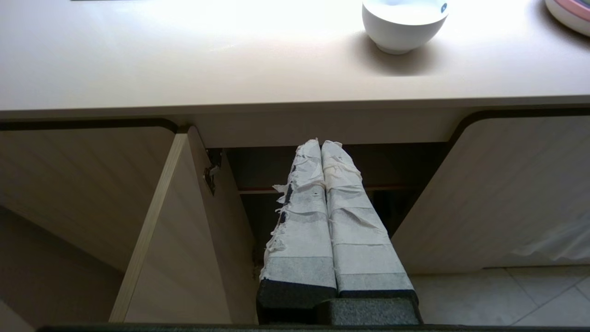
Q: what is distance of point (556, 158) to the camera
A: Roughly 50.5 centimetres from the viewpoint.
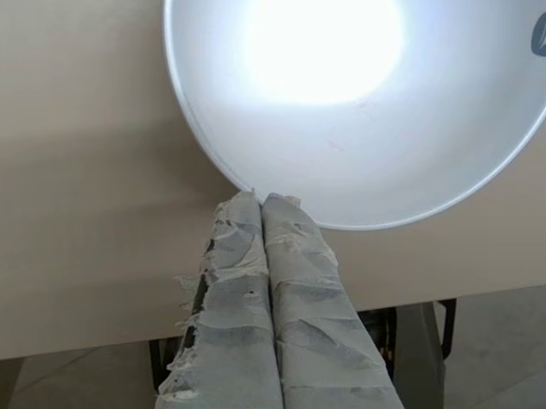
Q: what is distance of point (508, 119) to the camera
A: Roughly 17.8 centimetres from the viewpoint.
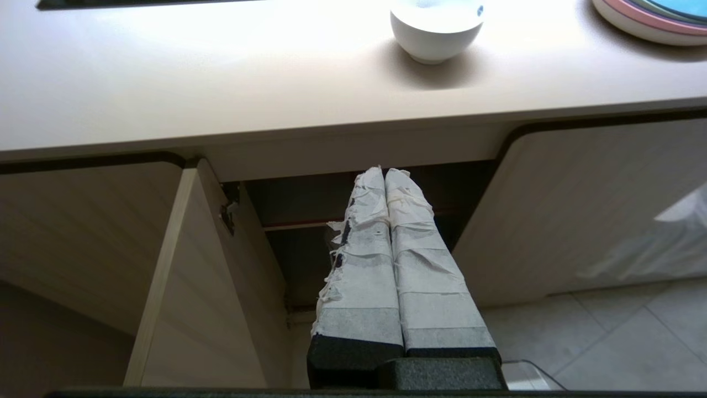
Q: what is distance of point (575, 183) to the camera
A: Roughly 57.8 centimetres from the viewpoint.
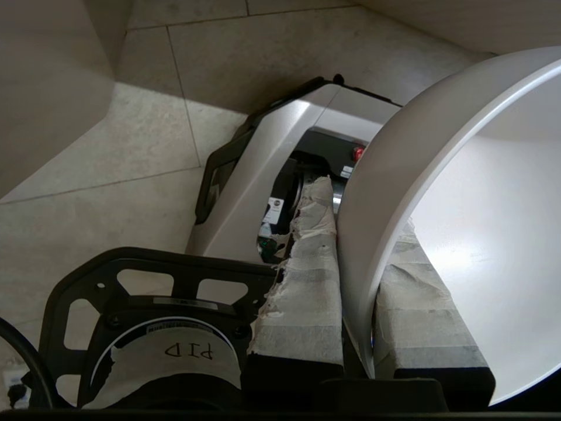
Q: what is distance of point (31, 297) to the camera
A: Roughly 106.2 centimetres from the viewpoint.
